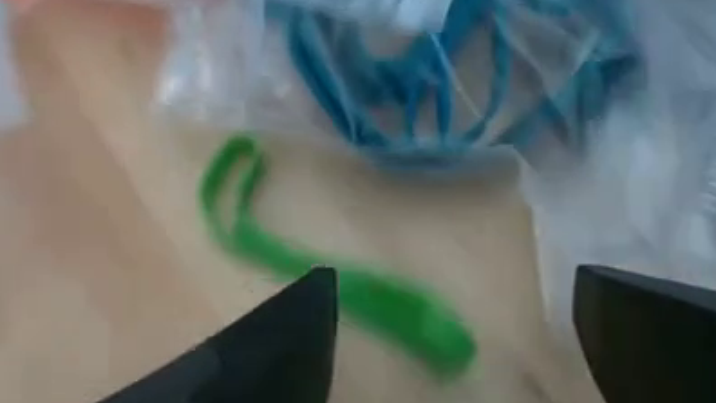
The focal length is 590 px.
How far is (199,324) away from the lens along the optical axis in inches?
4.85

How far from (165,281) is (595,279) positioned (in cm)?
8.6

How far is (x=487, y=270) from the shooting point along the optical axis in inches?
4.94

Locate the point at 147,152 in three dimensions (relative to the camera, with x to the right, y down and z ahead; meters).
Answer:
(-0.049, -0.012, 0.140)

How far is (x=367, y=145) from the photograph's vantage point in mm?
129

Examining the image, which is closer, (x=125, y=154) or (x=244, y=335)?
(x=244, y=335)

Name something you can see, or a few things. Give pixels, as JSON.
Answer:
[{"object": "green rubber band", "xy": [395, 315]}]

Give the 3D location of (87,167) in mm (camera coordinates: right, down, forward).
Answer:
(-62, -8, 139)

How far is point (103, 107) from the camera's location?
0.146 m

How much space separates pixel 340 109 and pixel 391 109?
0.012 m

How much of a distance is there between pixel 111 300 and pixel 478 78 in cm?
9.4

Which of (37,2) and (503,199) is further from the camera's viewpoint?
(37,2)

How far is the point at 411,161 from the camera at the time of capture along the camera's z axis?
0.130 meters

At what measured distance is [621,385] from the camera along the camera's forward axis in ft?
0.285

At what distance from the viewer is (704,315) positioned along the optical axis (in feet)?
0.238

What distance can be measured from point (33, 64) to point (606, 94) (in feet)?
0.462

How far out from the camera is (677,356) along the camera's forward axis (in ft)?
0.237

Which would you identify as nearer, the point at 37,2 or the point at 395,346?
the point at 395,346
